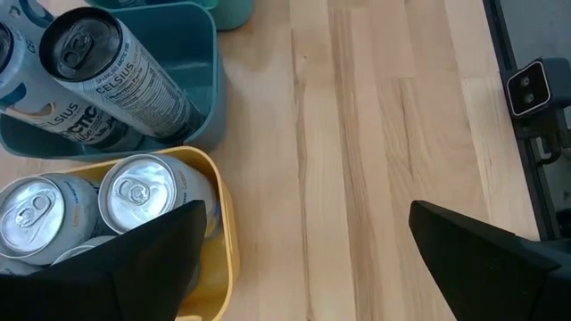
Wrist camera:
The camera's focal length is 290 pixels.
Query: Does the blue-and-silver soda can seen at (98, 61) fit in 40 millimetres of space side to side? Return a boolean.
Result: false
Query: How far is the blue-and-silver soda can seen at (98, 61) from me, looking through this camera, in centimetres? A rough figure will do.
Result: Maybe 18 centimetres.
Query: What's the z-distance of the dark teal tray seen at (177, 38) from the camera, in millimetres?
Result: Roughly 316 millimetres.
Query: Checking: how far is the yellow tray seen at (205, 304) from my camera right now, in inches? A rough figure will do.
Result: I'd estimate 11 inches.
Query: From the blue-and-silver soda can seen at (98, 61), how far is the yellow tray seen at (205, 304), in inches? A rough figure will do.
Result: Close to 9 inches.
